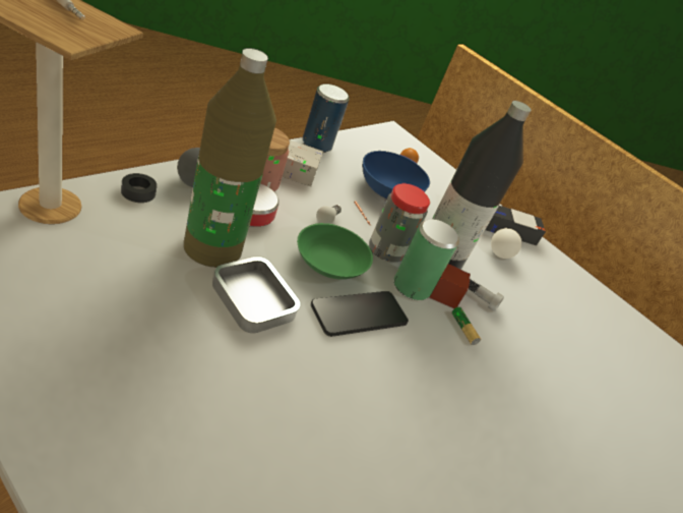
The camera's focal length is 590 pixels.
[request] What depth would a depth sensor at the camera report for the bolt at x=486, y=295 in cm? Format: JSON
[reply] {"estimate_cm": 98.1}
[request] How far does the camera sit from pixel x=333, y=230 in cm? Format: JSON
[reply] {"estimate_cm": 98.3}
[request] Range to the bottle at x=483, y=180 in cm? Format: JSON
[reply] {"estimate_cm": 89.7}
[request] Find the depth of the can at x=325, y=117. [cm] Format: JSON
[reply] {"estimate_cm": 115.2}
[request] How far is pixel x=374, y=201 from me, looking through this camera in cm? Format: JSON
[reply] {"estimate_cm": 113.4}
